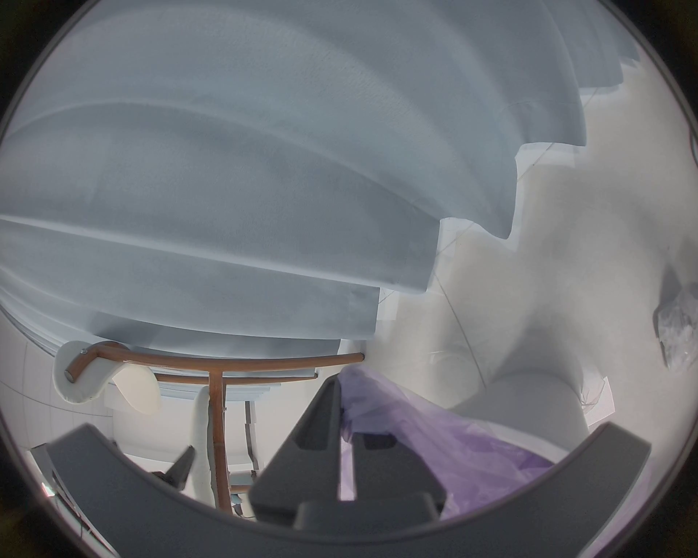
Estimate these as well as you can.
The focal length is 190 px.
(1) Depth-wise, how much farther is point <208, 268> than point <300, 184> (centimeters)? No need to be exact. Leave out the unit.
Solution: 7
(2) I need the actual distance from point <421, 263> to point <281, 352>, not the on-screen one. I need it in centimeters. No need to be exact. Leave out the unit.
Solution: 43
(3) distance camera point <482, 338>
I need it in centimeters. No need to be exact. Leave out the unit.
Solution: 27
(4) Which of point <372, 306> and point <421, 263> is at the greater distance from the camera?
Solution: point <372, 306>
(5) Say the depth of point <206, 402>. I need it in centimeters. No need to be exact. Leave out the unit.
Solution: 29
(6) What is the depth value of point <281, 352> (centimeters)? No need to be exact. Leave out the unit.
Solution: 49
